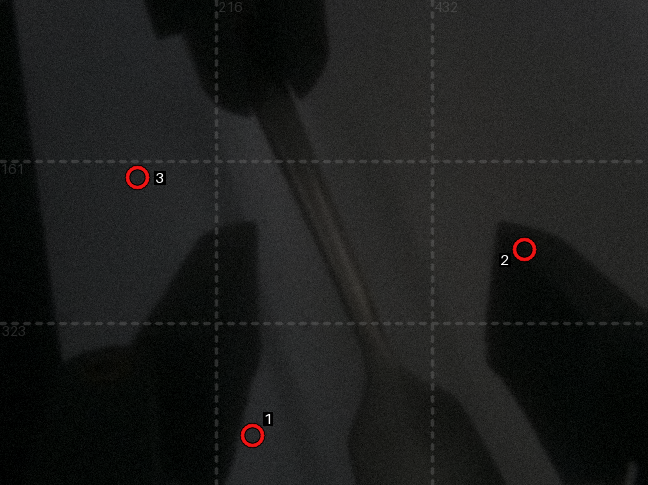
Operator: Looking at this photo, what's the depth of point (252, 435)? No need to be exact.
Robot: 15 cm.
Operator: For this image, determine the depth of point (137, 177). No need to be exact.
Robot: It's roughly 17 cm from the lens.
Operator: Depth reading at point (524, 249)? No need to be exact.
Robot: Looks like 9 cm.
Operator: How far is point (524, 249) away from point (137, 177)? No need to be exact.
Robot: I get 12 cm.
